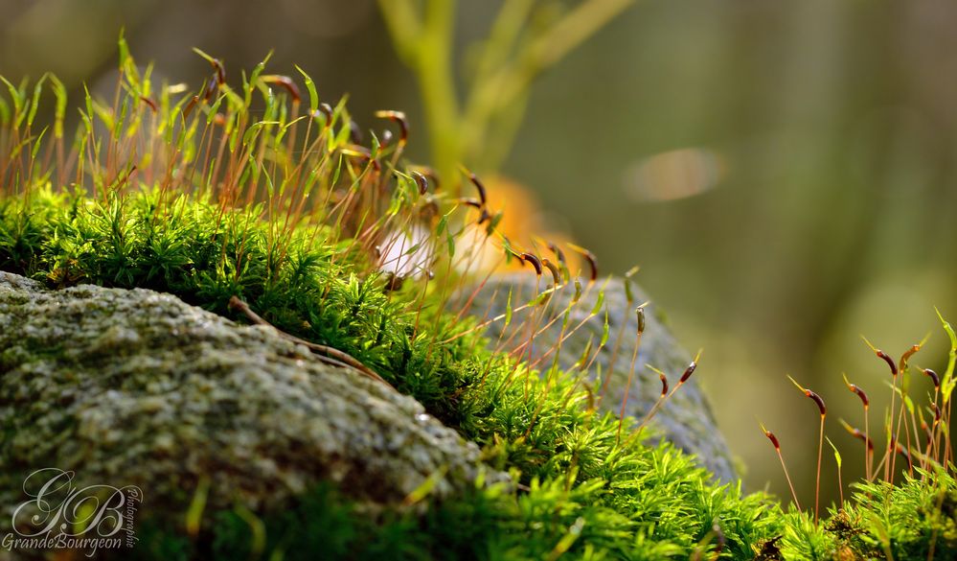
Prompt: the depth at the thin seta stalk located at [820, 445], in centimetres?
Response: 14

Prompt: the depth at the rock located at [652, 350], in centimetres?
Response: 20

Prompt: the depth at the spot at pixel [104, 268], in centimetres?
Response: 15

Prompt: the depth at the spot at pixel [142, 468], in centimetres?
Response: 12

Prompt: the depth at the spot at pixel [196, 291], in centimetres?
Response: 15

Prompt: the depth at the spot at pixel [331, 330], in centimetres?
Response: 14

